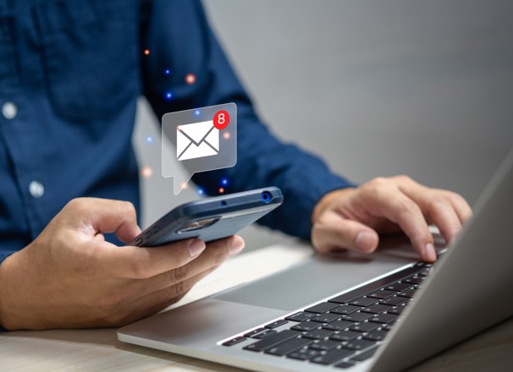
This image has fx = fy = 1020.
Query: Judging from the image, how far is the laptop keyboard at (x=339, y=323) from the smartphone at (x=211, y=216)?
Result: 12.5 centimeters
